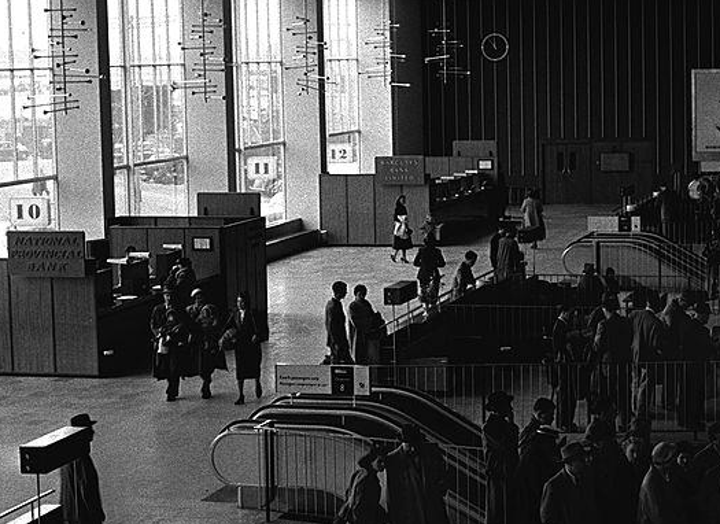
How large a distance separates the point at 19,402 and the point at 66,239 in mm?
2954

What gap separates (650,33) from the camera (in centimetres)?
5130

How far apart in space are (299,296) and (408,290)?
9014mm

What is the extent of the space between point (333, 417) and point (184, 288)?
8.52 meters

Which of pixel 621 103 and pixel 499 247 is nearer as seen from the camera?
pixel 499 247

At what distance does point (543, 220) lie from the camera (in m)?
45.4

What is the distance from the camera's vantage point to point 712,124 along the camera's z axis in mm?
49512

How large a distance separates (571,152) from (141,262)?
25.6m

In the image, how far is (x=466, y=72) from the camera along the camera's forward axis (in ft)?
172

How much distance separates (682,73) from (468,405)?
30.3 meters

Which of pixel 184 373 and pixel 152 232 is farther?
pixel 152 232

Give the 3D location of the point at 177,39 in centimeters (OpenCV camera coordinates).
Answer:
(-424, -518, 3998)

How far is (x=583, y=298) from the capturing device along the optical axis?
26.7 meters

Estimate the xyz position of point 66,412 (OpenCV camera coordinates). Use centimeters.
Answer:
(-409, 209, 2380)

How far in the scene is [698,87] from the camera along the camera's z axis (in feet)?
163

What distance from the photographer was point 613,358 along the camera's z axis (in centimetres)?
2155

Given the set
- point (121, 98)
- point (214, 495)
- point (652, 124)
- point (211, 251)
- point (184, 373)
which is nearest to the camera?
point (214, 495)

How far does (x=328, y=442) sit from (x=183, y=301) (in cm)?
901

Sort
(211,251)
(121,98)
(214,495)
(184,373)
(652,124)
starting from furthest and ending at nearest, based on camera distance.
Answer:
(652,124)
(121,98)
(211,251)
(184,373)
(214,495)

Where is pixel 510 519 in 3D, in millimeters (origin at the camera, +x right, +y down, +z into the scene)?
(1345, 2292, 15236)

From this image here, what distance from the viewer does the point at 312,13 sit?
47.0 m

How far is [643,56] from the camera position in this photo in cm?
5147
